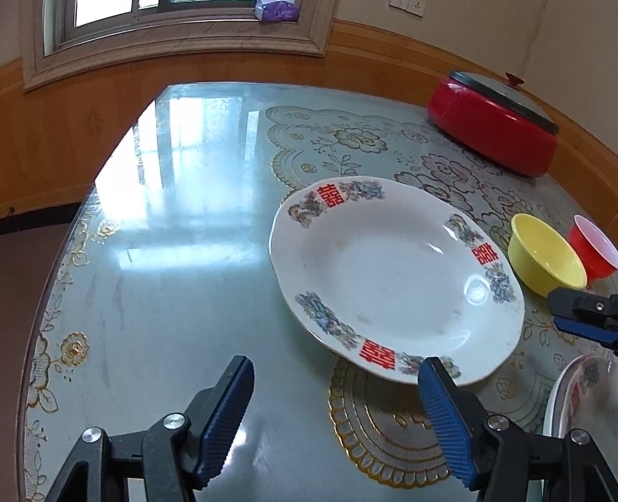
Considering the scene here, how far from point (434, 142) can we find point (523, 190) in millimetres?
202

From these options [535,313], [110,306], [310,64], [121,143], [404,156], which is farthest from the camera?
[310,64]

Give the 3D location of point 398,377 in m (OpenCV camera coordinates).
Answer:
(0.046, 0.065, 0.141)

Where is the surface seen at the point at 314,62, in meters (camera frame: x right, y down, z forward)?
(0.007, -0.807, 1.114)

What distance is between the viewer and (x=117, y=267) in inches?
8.23

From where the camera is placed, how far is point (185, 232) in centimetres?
24.8

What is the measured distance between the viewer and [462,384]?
0.140 meters

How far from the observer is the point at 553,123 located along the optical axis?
460 mm

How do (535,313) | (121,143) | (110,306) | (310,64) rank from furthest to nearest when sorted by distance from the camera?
1. (310,64)
2. (121,143)
3. (535,313)
4. (110,306)

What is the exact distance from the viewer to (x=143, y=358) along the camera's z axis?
6.43 inches

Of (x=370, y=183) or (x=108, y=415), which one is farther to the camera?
(x=370, y=183)

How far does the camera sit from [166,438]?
6.4cm

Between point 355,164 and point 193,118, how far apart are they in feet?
0.890

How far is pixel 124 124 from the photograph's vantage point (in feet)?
3.578

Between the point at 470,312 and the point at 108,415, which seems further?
the point at 470,312

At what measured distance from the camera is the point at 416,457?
142 mm

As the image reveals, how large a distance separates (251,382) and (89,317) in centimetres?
15.2

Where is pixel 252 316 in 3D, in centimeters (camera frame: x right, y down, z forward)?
(-3.9, 4.4, 20.0)

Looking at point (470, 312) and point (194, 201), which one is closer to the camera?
point (470, 312)

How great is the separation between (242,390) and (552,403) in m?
0.205

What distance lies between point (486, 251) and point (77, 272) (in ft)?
1.172

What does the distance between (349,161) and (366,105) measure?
1.038ft

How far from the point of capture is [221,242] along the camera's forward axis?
0.805ft
